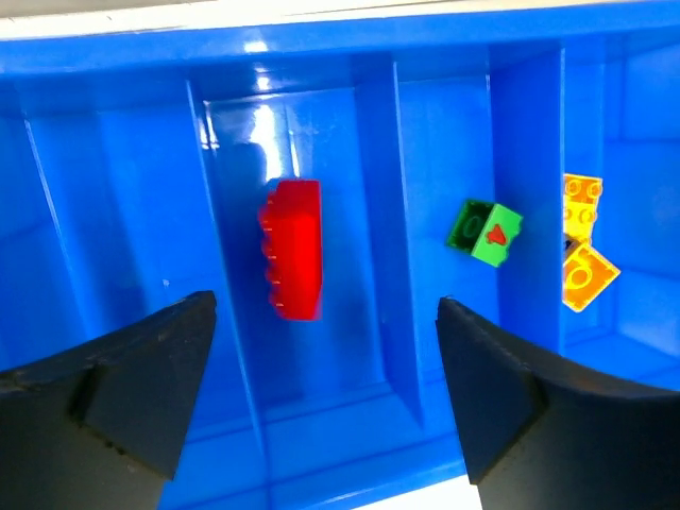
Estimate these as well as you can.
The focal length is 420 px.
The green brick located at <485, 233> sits 0.22 meters from the camera.
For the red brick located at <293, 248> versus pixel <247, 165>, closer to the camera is the red brick located at <293, 248>.
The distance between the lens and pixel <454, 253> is 0.26 meters.
